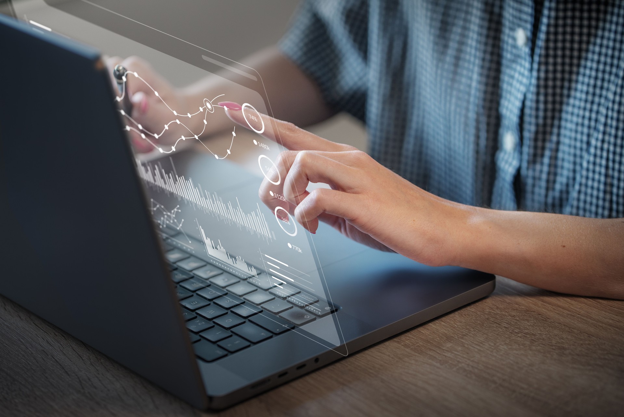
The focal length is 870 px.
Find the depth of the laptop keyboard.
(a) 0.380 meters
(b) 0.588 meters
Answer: b
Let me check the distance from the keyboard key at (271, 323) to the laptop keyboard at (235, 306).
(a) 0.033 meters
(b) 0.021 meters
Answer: a
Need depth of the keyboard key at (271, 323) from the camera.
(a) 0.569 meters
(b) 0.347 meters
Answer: a
